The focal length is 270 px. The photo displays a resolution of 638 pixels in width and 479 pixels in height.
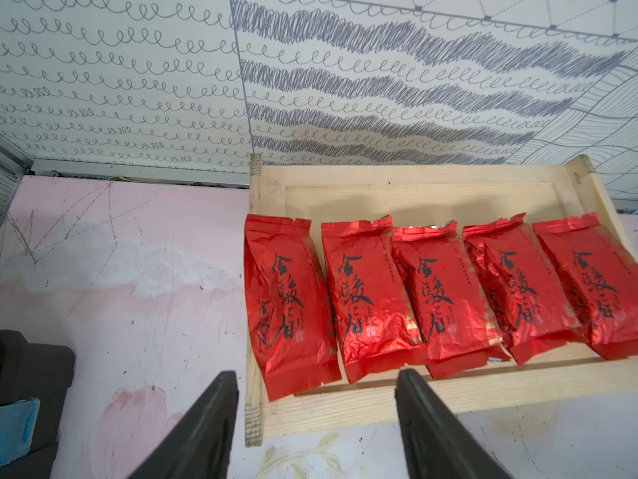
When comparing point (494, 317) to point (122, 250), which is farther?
point (122, 250)

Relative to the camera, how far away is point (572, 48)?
0.276 m

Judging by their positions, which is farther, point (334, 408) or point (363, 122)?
point (363, 122)

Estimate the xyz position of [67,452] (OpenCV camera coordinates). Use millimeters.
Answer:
(-291, 232, 313)

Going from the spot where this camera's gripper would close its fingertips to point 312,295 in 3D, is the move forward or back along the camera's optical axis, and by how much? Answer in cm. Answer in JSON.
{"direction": "forward", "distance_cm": 7.1}

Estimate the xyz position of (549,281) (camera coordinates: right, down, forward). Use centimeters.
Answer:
(16.0, 2.7, 18.8)

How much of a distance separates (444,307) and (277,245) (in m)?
0.115

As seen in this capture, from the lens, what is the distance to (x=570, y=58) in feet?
0.935

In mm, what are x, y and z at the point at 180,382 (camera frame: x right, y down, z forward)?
(-180, 173, 350)

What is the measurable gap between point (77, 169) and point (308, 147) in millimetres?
388

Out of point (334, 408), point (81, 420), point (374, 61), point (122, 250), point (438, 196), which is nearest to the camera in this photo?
point (334, 408)

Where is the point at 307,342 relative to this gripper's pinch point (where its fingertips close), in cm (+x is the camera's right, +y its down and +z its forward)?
(-0.6, 0.7, 6.1)

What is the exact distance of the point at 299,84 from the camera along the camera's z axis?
1.027ft

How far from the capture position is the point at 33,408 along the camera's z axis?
264 millimetres

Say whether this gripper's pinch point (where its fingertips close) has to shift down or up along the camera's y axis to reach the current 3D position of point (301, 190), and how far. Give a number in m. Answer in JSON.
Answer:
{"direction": "up", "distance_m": 0.086}

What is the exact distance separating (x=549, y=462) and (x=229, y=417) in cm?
49.7

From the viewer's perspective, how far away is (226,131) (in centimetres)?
38.4

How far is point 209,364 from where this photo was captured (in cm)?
36.0

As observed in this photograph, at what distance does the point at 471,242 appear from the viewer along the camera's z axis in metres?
0.205

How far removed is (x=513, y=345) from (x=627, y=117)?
401 millimetres

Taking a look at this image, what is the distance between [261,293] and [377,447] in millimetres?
313

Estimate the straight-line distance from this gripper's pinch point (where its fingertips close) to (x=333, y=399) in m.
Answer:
0.092

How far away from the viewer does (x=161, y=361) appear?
1.165 feet

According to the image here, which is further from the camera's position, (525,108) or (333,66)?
(525,108)

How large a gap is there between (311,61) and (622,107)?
402mm

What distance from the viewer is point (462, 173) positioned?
244mm

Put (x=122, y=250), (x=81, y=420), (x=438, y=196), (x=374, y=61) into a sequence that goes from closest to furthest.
(x=438, y=196)
(x=374, y=61)
(x=81, y=420)
(x=122, y=250)
